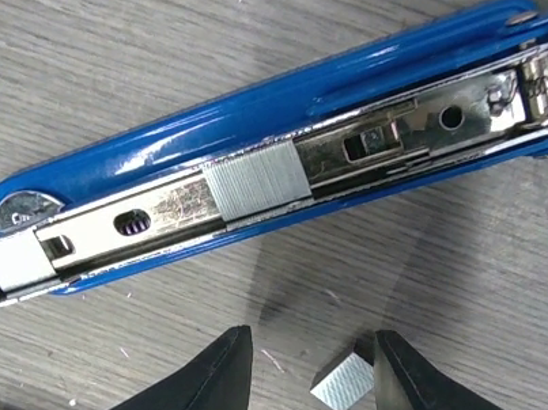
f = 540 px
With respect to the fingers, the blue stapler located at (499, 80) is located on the right.
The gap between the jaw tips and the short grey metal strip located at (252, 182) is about 2 inches.
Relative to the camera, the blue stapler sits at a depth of 4 inches.
